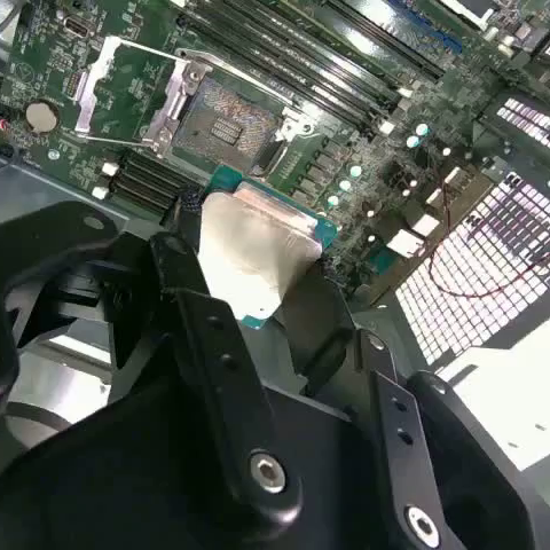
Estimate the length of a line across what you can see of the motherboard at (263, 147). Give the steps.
Physical size ~ 32.5 cm
Edge pixels: (5, 147), (472, 147)
Size in pixels = 472 - 5 = 467 px
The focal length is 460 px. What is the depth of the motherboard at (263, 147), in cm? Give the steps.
Distance from the camera = focal length * physical size / size in pixels = 460 * 32.5 / 467 = 32.0 cm
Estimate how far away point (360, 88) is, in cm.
28.9
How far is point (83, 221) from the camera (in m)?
0.102
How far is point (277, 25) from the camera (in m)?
0.269
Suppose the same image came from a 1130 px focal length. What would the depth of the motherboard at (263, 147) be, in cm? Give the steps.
Distance from the camera = focal length * physical size / size in pixels = 1130 * 32.5 / 467 = 78.6 cm
